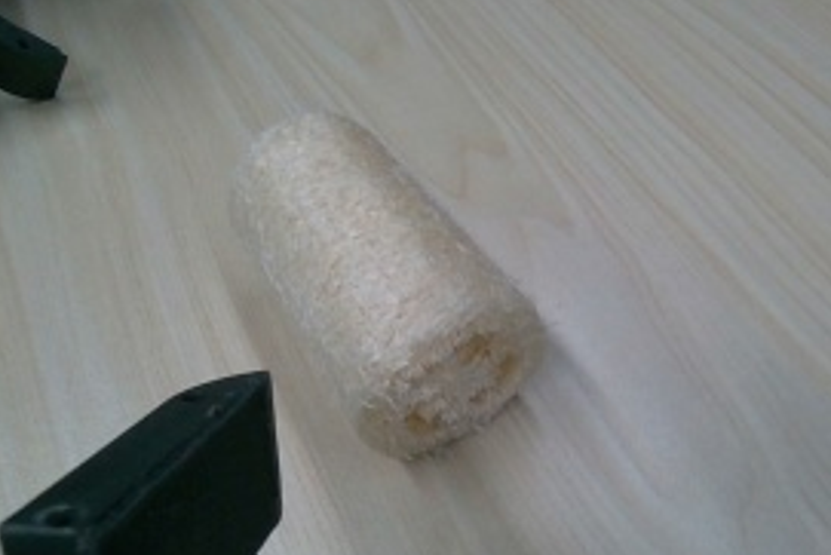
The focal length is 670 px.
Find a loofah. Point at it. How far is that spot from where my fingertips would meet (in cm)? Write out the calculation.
Where the fingertips would meet: at (569, 388), depth: about 11.2 cm
Loofah: at (381, 295), depth: about 13.6 cm
Forward = object depth - fingertip depth = 13.6 - 11.2 = 2.4 cm
Right of the fingertips: about -3.6 cm
Down from the fingertips: about -1.7 cm
Total distance = sqrt(forward^2 + right^2 + down^2) = sqrt(2.4^2 + (-3.6)^2 + (-1.7)^2) = 4.6 cm
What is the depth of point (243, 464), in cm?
7.8
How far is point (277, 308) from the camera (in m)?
0.193
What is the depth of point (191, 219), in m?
0.211
